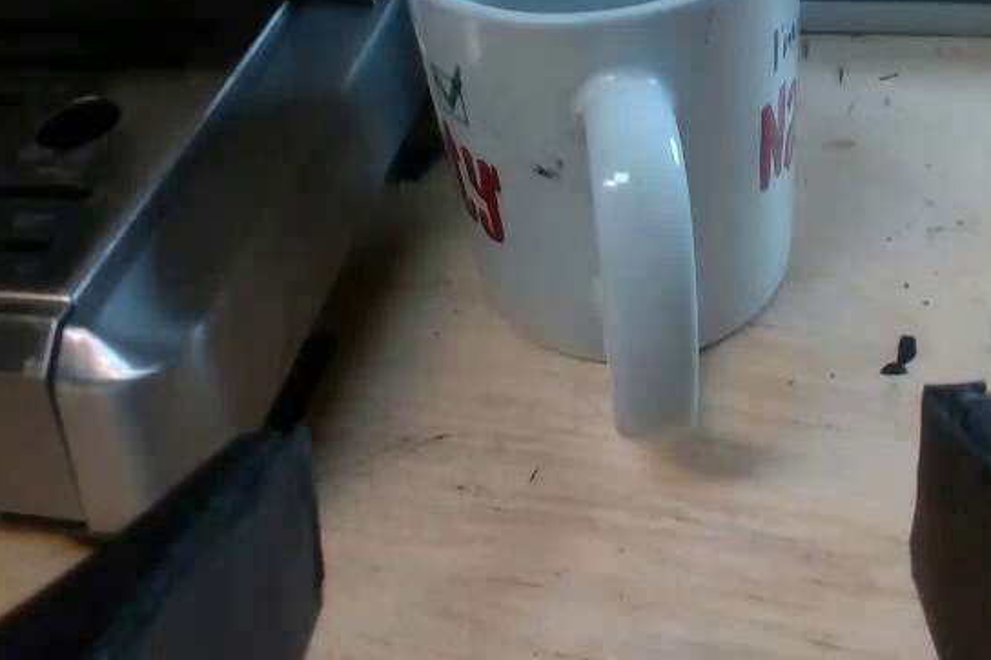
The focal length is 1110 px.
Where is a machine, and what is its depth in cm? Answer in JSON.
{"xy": [173, 278], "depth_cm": 21.7}
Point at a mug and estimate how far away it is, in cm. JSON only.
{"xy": [602, 113], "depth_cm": 19.6}
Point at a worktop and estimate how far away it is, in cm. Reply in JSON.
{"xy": [811, 515], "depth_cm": 22.4}
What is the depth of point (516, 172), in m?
0.22
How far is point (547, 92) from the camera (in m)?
0.21
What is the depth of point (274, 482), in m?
0.10
